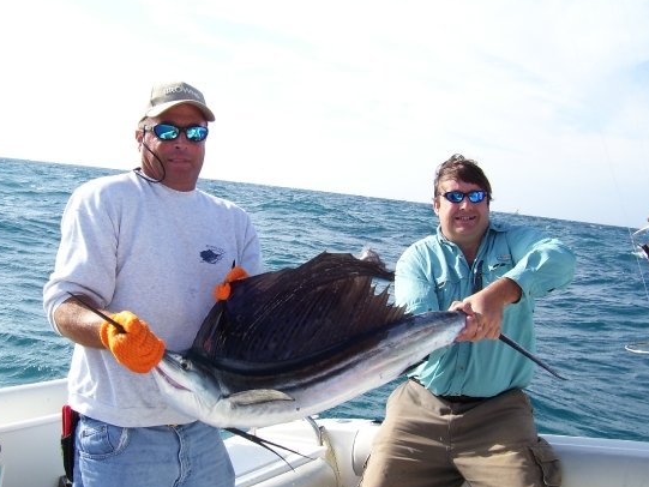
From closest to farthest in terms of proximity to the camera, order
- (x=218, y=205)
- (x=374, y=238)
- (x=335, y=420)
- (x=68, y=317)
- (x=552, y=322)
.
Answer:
(x=68, y=317)
(x=218, y=205)
(x=335, y=420)
(x=552, y=322)
(x=374, y=238)

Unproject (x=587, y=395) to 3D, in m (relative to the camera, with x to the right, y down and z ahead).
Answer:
(2.51, 1.45, 6.39)

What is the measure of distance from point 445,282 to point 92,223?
1.65 m

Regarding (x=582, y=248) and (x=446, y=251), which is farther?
(x=582, y=248)

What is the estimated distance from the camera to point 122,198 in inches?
76.0

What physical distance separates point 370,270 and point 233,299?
0.43 metres

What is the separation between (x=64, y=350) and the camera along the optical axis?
633cm

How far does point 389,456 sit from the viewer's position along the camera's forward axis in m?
2.76

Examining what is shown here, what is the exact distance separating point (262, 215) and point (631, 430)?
52.7ft

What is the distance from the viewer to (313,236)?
1558cm

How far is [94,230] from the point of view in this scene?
6.05 ft

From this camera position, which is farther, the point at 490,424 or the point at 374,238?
the point at 374,238

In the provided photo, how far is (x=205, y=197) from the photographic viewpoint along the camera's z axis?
86.3 inches

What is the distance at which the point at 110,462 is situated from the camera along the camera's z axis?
1.82 m

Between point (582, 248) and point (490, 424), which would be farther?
point (582, 248)

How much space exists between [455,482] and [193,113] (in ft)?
6.10

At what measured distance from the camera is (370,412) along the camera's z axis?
5420 mm

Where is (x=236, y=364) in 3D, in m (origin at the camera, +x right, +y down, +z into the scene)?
(-0.24, 0.33, 1.83)

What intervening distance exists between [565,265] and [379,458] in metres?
1.09

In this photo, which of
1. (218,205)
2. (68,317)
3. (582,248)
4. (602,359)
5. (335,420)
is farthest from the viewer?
(582,248)

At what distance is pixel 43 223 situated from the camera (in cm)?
1423

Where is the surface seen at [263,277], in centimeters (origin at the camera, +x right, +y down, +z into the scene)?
(-18, 10, 196)

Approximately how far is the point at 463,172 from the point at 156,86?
4.86 feet
